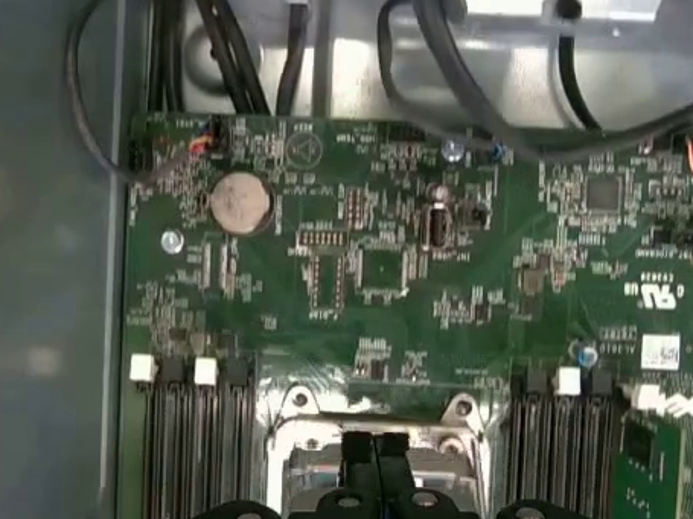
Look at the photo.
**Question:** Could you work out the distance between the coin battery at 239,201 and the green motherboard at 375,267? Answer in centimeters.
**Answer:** Around 5.1 cm.

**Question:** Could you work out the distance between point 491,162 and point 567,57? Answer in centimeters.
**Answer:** Around 4.5 cm.

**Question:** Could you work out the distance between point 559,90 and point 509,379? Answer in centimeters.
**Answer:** Around 10.4 cm.

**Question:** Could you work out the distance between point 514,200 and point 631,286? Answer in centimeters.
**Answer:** Around 5.0 cm.

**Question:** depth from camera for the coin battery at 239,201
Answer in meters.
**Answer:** Roughly 0.199 m.

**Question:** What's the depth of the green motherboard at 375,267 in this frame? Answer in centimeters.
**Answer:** 20.7 cm, roughly.

